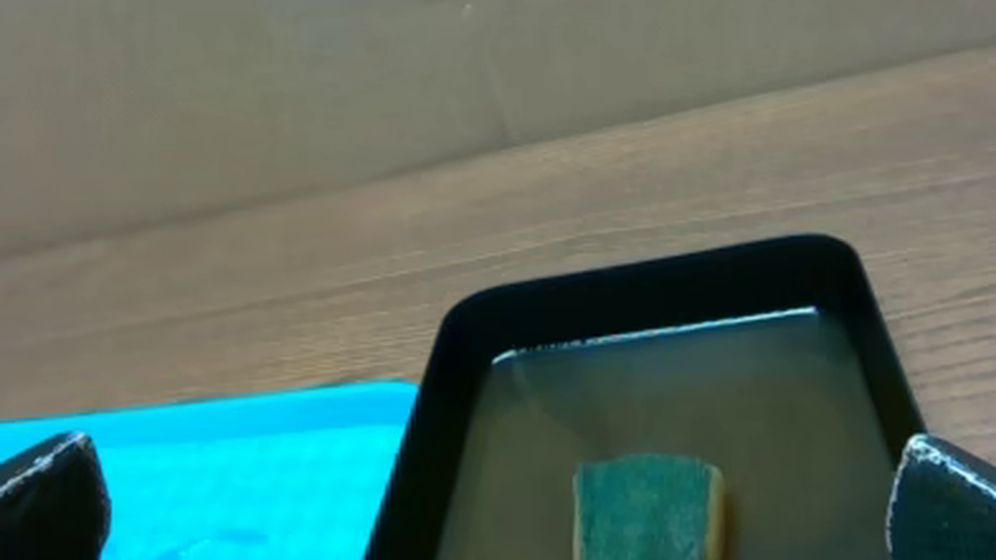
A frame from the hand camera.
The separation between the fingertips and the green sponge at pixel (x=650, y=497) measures 20 centimeters.
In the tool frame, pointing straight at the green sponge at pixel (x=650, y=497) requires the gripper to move down.
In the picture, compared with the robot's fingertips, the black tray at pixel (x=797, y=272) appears higher.
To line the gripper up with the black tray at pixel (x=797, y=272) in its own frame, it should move 13 centimeters to the right and 12 centimeters down.
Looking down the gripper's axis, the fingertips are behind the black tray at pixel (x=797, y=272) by 24 centimeters.
